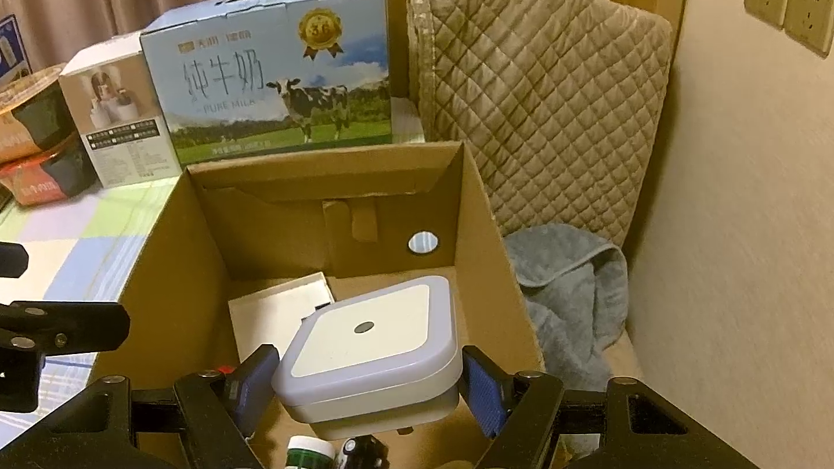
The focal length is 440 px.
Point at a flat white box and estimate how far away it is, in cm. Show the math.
Position in the image: (277, 306)
Opposite edges: (233, 335), (334, 300)
Size in pixels = √((334 - 233)² + (335 - 300)²) = 107 px
Real size ≈ 9.0 cm
Distance from the camera = focal length × real size / size in pixels = 440 × 9.0 / 107 = 37.0 cm
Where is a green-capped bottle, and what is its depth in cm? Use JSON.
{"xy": [309, 452], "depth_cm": 25.3}
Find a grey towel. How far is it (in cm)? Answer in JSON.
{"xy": [571, 288], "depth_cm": 62.7}
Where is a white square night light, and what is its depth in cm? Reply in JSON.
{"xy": [369, 342], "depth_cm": 12.9}
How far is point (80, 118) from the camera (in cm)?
44.7
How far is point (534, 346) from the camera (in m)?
0.18
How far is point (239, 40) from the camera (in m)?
0.41
